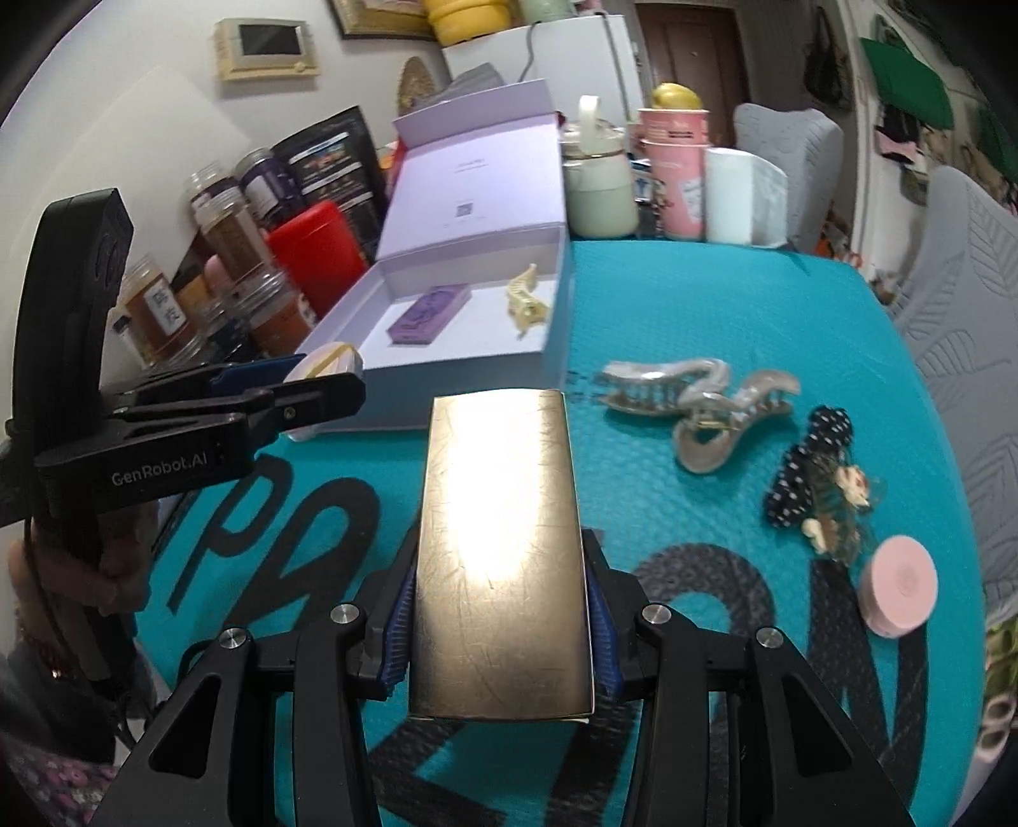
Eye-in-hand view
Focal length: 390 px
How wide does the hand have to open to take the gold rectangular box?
around 1.7 inches
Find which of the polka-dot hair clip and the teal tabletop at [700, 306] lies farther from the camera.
the teal tabletop
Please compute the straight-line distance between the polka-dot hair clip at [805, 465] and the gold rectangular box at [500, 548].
around 6.4 inches
